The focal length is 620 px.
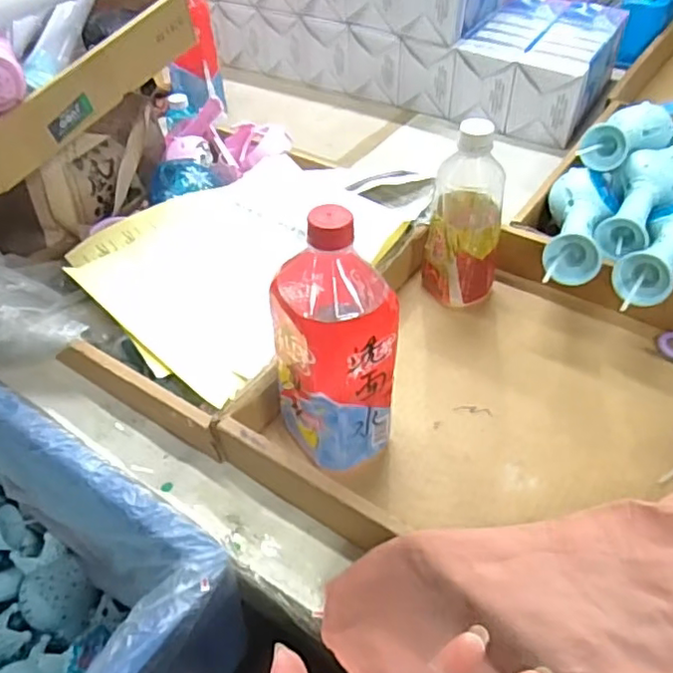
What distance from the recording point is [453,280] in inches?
24.83

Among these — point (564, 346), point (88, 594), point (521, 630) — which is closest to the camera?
point (521, 630)

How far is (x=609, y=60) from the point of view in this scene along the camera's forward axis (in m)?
0.94

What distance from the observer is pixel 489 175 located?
584mm

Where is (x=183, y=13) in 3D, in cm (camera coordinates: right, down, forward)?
(-15.8, -33.5, 64.6)

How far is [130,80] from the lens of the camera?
2.060ft

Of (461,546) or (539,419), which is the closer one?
(461,546)

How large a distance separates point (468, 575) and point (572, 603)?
0.211 feet

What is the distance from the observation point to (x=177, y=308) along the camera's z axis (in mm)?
588

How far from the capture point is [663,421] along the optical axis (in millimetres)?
541

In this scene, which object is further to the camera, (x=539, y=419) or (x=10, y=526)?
(x=10, y=526)

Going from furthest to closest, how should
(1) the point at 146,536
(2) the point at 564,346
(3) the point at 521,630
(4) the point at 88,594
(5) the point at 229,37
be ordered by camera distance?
(5) the point at 229,37, (4) the point at 88,594, (2) the point at 564,346, (1) the point at 146,536, (3) the point at 521,630

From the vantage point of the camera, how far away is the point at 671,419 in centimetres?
54.3

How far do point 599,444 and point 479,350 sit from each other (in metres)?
0.14

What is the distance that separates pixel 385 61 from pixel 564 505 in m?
0.72

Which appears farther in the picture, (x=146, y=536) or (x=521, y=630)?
(x=146, y=536)

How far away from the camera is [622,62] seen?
1.00 meters

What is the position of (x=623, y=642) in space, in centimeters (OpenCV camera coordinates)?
(16.7, 17.8, 36.3)

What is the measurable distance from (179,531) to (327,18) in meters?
0.81

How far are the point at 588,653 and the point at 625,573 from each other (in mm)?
66

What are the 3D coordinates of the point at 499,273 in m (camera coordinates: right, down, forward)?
(0.178, -0.069, 0.681)

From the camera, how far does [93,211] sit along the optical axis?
0.69 m

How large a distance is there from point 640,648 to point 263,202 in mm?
538
